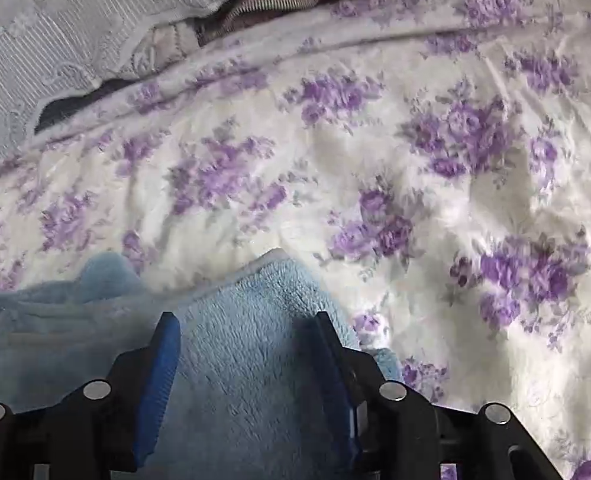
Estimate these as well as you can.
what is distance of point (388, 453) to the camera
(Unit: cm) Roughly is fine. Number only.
7
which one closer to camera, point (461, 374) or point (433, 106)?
point (461, 374)
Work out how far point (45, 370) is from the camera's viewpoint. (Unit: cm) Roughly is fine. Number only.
14
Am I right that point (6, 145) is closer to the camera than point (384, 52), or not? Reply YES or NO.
NO.
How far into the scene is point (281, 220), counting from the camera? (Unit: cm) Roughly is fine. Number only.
19
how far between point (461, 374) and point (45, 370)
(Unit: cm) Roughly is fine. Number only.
18
